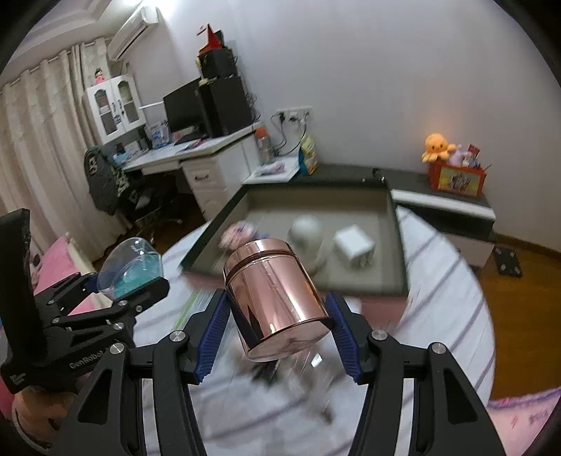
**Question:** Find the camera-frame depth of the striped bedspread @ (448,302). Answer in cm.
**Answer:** 19.7

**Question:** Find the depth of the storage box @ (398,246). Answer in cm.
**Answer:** 23.8

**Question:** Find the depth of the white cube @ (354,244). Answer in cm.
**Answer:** 27.8

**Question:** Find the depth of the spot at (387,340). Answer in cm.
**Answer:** 6.8

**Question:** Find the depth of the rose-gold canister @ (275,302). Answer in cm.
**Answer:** 8.8

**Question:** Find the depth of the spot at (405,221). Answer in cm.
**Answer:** 32.5

